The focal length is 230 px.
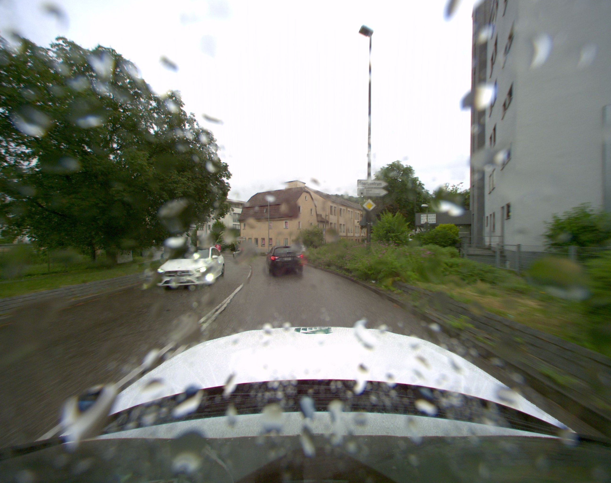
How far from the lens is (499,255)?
11.6 metres

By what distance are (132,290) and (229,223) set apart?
52.0 metres

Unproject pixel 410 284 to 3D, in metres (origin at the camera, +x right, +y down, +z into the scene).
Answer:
(2.55, 1.12, 5.83)

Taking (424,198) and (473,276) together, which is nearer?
(473,276)

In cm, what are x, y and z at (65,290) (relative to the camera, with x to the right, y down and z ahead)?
(-689, 141, 645)

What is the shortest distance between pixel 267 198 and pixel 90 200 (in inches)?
1399

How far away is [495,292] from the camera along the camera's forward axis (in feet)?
15.7

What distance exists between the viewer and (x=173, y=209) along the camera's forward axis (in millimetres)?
21630

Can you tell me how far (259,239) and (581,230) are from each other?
133 ft

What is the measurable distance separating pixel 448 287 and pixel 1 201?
53.7ft

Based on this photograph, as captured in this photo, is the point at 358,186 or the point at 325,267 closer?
the point at 358,186

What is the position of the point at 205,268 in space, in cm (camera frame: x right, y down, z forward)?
(-410, 112, 897)

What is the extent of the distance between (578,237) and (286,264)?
407 inches

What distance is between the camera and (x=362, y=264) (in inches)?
323

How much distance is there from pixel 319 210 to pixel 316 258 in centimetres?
3559

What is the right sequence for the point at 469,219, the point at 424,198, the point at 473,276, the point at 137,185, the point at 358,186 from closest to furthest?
the point at 473,276 < the point at 358,186 < the point at 137,185 < the point at 469,219 < the point at 424,198

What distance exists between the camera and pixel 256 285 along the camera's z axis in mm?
8451

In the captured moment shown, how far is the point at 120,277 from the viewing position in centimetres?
897

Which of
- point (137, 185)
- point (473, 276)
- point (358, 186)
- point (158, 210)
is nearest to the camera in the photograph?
point (473, 276)

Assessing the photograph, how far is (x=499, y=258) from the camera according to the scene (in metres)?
9.82

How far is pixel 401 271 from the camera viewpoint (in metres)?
6.66

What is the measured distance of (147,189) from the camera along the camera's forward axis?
40.1 ft

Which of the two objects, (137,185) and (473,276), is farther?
(137,185)
